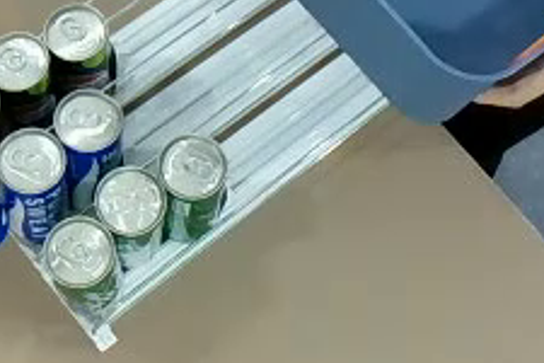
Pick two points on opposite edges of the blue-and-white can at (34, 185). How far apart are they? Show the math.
True size ~ 4.4 cm
Edge pixels: (6, 188), (67, 183)
Size in the image = sqrt((67 - 6)**2 + (188 - 183)**2) = 61 px
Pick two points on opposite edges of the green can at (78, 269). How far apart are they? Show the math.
True size ~ 5.1 cm
Edge pixels: (58, 291), (109, 239)
Size in the image = sqrt((109 - 58)**2 + (291 - 239)**2) = 73 px
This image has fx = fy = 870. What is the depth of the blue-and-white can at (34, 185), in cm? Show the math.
Distance from the camera = focal length * true size / size in the image = 870 * 4.4 / 61 = 62.8 cm
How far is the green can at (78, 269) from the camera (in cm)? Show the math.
Distance from the camera = focal length * true size / size in the image = 870 * 5.1 / 73 = 60.8 cm
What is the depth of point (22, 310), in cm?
73.0
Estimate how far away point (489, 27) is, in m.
0.604
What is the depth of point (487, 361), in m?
0.749
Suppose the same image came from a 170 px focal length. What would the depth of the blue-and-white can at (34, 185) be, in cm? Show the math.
Distance from the camera = focal length * true size / size in the image = 170 * 4.4 / 61 = 12.3 cm
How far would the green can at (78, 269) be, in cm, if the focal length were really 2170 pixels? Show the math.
Distance from the camera = focal length * true size / size in the image = 2170 * 5.1 / 73 = 151.6 cm
